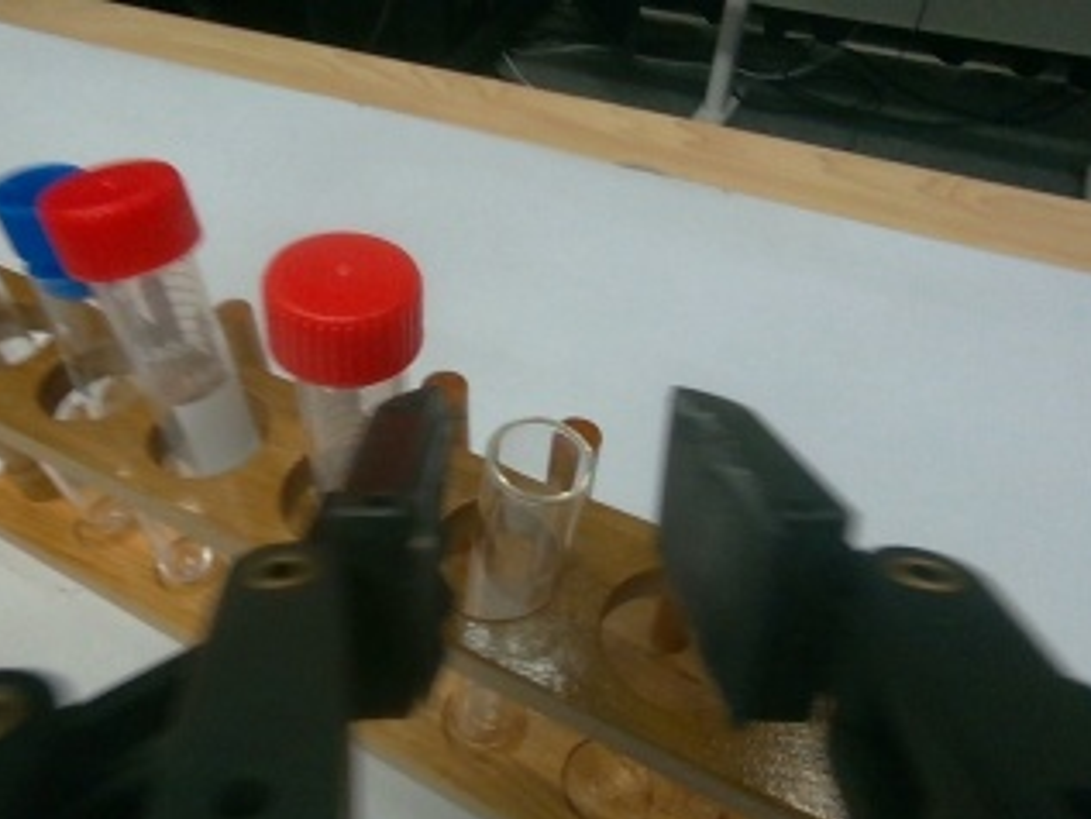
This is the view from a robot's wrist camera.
Q1. Determine the physical width of the red cap near x=342, y=280. A rough figure will do.
A1. 2 cm

Q2. what is distance of the wooden rack near x=569, y=662 to the camera
A rough figure will do.
A2. 11 cm

